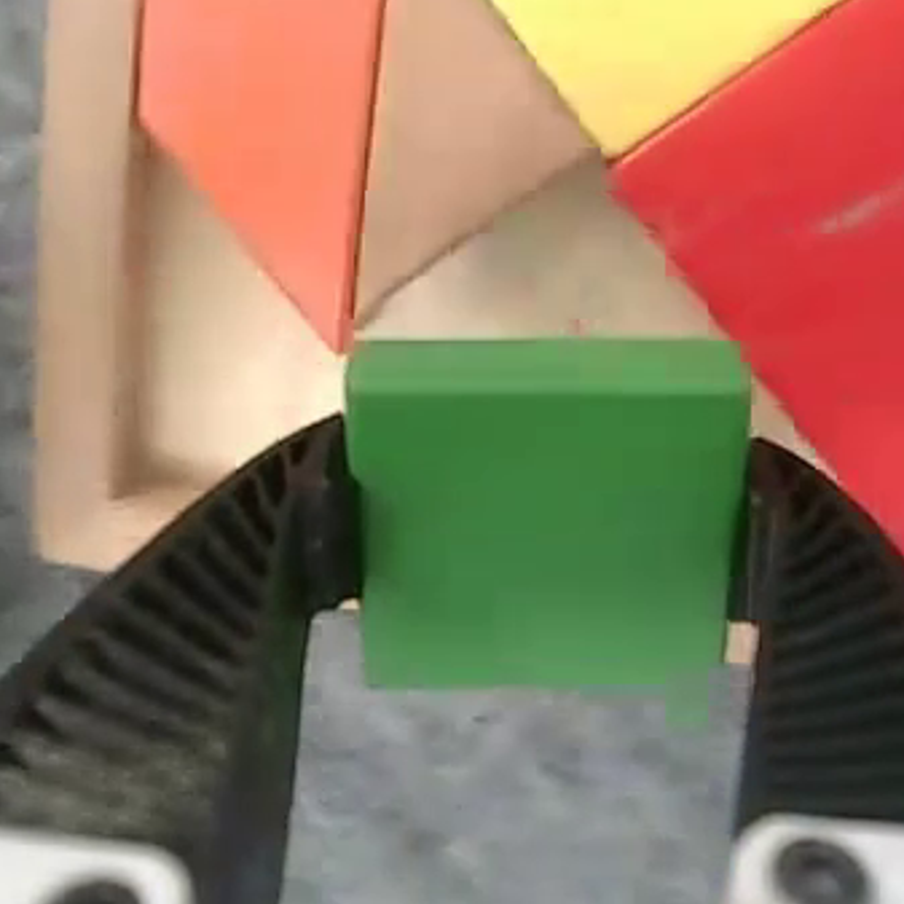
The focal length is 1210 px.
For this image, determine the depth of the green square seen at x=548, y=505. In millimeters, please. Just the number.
117
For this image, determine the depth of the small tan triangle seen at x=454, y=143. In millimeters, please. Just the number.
136
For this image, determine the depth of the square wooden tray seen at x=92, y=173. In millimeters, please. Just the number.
140
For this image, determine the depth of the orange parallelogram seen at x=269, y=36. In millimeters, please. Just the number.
133
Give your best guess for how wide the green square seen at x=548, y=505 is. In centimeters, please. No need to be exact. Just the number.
4
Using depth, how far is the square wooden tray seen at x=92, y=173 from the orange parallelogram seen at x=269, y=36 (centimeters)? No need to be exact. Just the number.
3
